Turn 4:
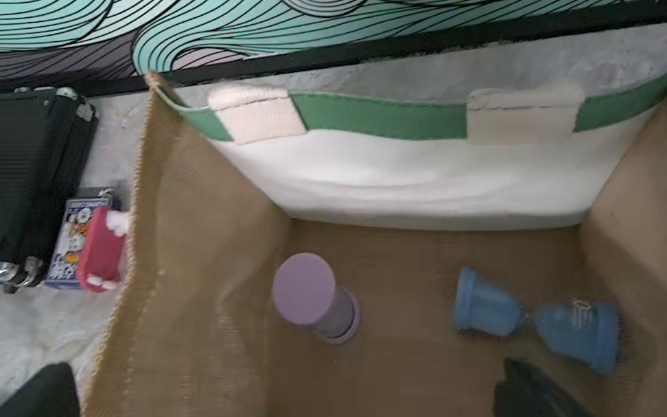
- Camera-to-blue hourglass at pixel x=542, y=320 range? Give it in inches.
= 14.1
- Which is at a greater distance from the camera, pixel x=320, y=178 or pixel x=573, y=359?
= pixel x=573, y=359
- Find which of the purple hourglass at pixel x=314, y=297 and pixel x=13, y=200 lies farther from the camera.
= pixel x=13, y=200
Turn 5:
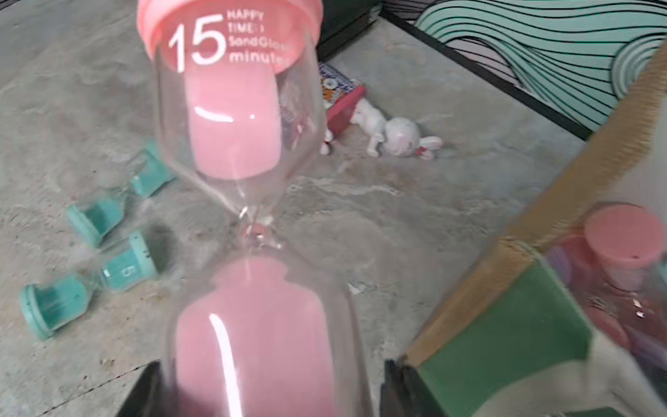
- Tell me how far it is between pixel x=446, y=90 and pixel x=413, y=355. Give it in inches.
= 13.1
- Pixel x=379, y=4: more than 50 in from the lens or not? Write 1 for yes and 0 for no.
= 0
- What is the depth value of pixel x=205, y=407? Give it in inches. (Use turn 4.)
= 11.5
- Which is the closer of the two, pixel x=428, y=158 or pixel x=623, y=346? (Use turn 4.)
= pixel x=428, y=158
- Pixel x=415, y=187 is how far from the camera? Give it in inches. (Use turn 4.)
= 11.0
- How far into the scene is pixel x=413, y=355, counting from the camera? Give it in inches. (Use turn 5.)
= 13.0
